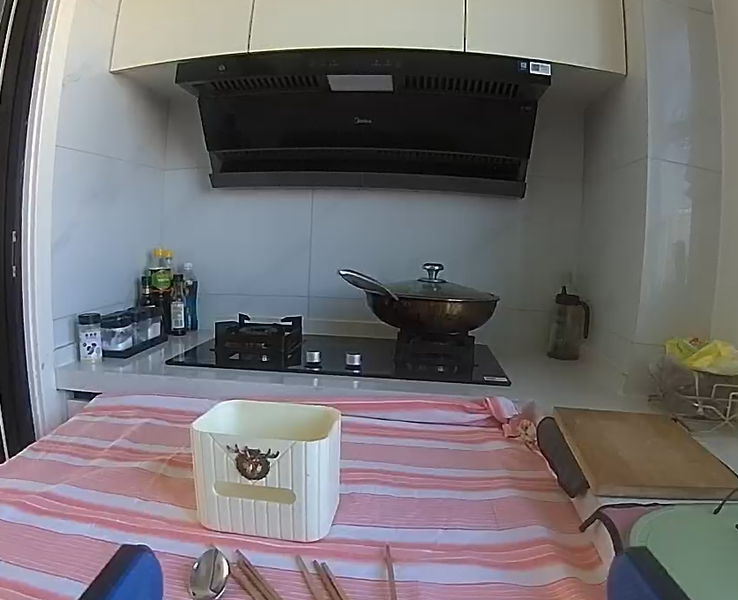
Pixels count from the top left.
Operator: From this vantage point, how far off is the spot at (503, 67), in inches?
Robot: 44.6 in
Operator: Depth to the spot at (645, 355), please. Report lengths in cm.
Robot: 103.5 cm
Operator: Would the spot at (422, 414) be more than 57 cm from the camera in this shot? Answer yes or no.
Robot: Yes
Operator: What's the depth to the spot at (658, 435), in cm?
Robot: 72.4 cm
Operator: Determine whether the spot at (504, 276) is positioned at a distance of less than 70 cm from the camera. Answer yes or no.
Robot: No
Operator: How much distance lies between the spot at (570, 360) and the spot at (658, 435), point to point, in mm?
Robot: 682 mm
